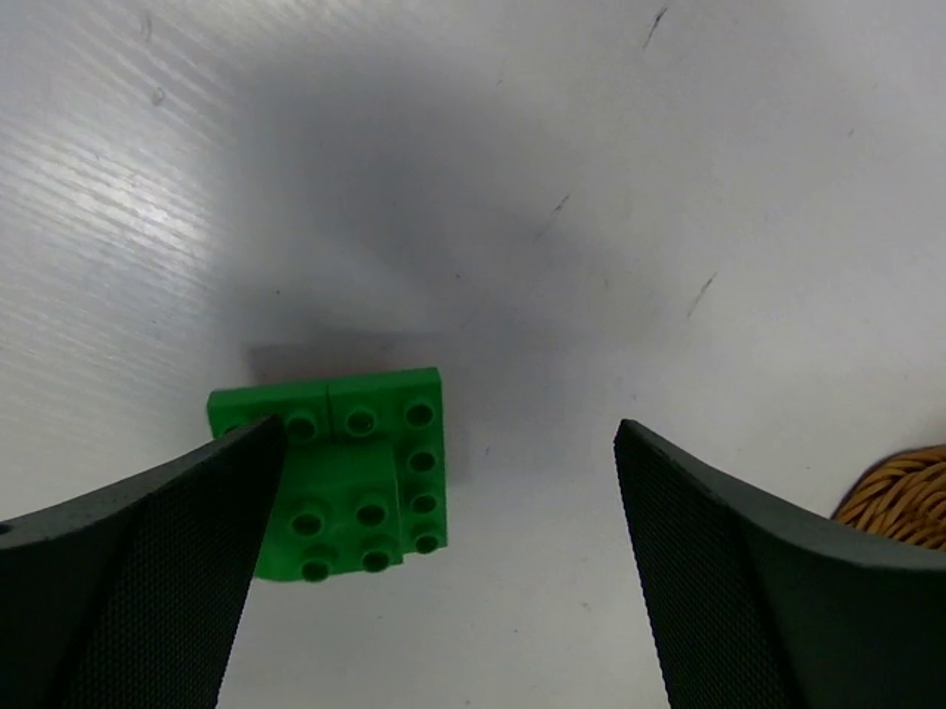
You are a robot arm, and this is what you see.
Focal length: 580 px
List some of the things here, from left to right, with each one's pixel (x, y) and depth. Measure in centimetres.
- green toy brick: [362, 488], 15.1 cm
- brown wicker basket: [902, 498], 25.0 cm

